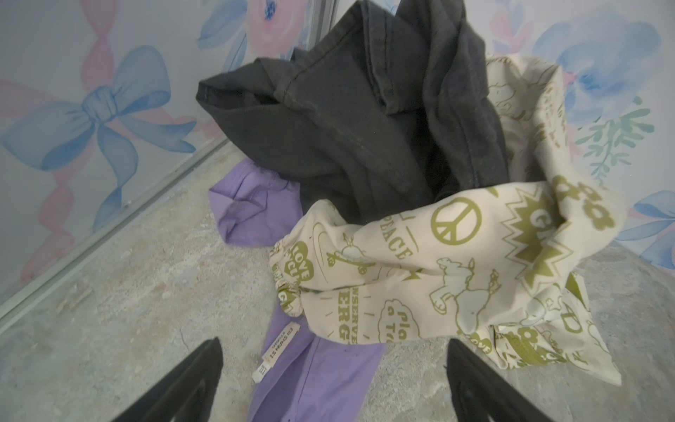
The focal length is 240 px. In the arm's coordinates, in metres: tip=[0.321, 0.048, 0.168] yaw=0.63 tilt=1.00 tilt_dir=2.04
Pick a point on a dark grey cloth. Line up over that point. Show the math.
Dark grey cloth: pixel (350, 120)
Spot straight below the gripper: (292, 358)
Error right in the picture ≈ 0.027 m
Error up in the picture ≈ 0.167 m
Picture right, in the arm's axes = (cos(yaw), sin(yaw)) = (cos(0.63), sin(0.63)) = (0.808, 0.589)
Picture up, in the arm's axes = (-sin(yaw), cos(yaw)) = (-0.589, 0.808)
Move = error right × picture right + error up × picture up = 0.027 × (0.808, 0.589) + 0.167 × (-0.589, 0.808) = (-0.077, 0.151) m
New position = tip + move = (0.321, 0.048) + (-0.077, 0.151) = (0.244, 0.199) m
Length of the move = √((-0.077)² + 0.151²) = 0.169 m
Lined up already (within 0.02 m)? 0.169 ≥ 0.02, so no
